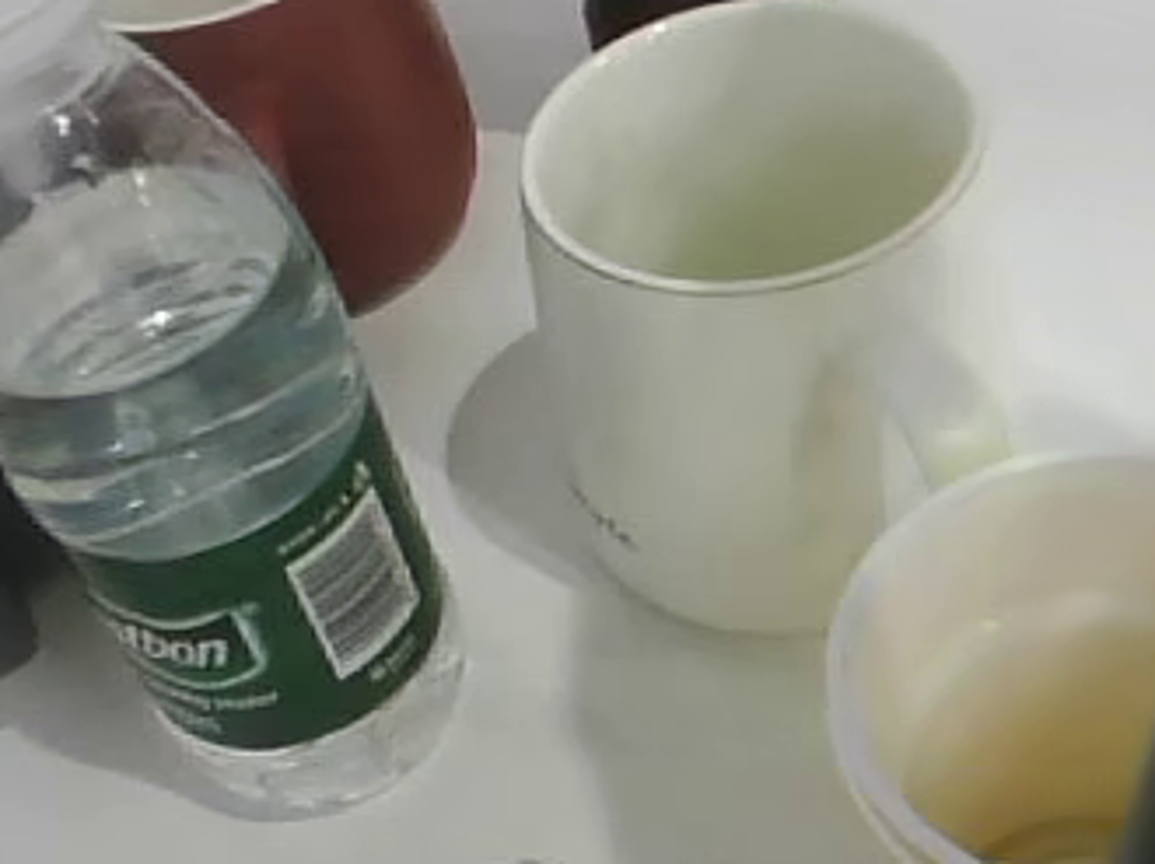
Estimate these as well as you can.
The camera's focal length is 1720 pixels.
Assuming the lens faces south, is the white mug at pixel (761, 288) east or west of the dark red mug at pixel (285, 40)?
West.

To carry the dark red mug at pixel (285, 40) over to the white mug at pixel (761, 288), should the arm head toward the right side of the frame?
Yes.

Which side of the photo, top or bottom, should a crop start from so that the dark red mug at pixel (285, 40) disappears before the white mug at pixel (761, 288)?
Top.

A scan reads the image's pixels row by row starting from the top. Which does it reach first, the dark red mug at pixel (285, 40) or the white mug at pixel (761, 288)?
The dark red mug.

